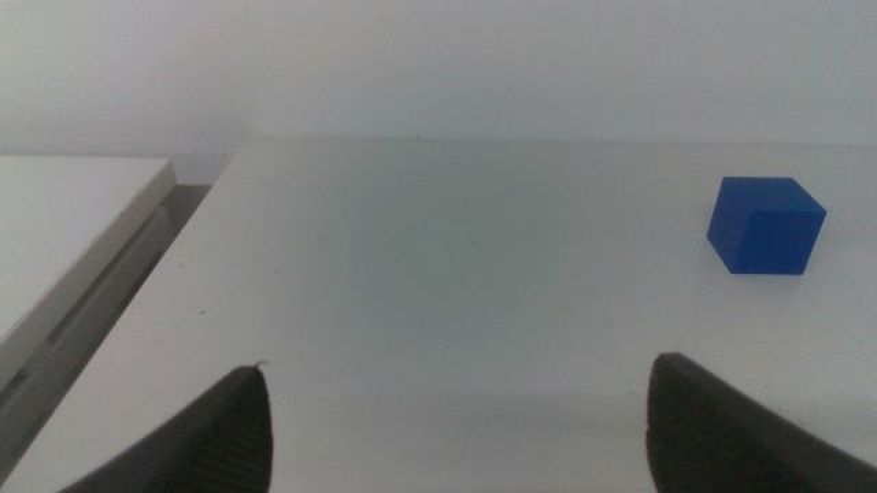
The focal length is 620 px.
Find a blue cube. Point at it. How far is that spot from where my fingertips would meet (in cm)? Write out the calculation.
Where the fingertips would meet: pixel (458, 408), depth ~ 11.9 cm
Blue cube: pixel (765, 225), depth ~ 40.6 cm
Forward = object depth - fingertip depth = 40.6 - 11.9 = 28.7 cm
Right of the fingertips ~ 20.9 cm
Down from the fingertips ~ -4.5 cm
Distance = sqrt(forward**2 + right**2 + down**2) = sqrt(28.7**2 + 20.9**2 + (-4.5)**2) = 35.8 cm
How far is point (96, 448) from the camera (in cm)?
29.9
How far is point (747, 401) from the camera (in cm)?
9.6
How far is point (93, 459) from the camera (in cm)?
29.3
